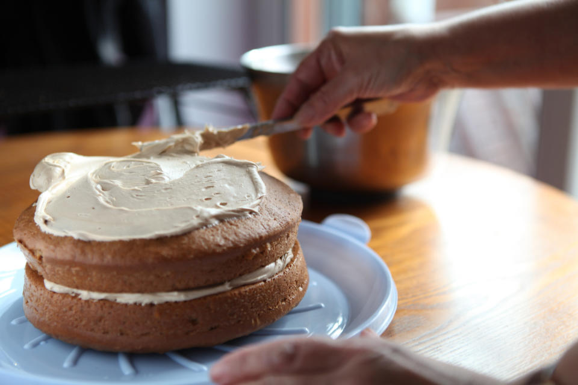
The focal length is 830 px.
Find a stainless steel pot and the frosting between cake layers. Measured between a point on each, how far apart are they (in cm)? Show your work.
Stainless steel pot: pixel (345, 153), depth ≈ 93.5 cm
Frosting between cake layers: pixel (176, 295), depth ≈ 59.3 cm
Gap across the image ≈ 18.7 cm
Depth gap = 93.5 - 59.3 = 34.2 cm
Distance = sqrt(gap across the image^2 + depth gap^2) = sqrt(18.7^2 + 34.2^2) = 39.0 cm
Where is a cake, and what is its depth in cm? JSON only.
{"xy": [158, 248], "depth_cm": 57.7}
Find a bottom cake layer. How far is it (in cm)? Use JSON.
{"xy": [168, 314], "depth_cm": 59.0}
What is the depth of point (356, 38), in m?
0.901
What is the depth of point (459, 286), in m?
0.730
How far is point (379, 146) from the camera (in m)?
0.932
